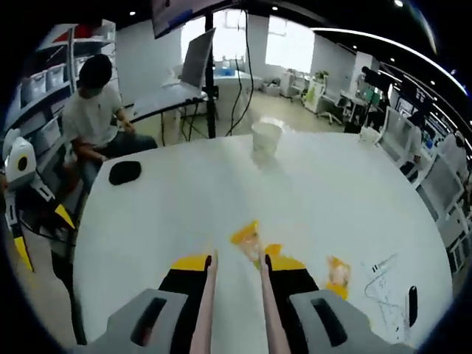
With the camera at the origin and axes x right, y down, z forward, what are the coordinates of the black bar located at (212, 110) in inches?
-4.8, -13.0, 25.6
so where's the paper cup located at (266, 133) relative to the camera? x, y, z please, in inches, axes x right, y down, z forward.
2.5, -4.4, 13.3
